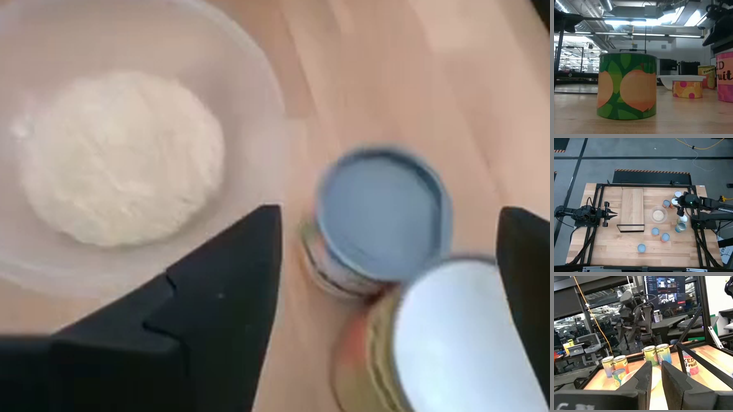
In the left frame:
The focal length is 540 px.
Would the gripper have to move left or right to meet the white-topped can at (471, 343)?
Right
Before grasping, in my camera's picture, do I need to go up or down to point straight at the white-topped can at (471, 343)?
Down
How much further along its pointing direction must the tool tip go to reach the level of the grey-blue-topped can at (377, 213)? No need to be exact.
Approximately 12 cm
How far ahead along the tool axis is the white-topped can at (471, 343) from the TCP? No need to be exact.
Approximately 5 cm
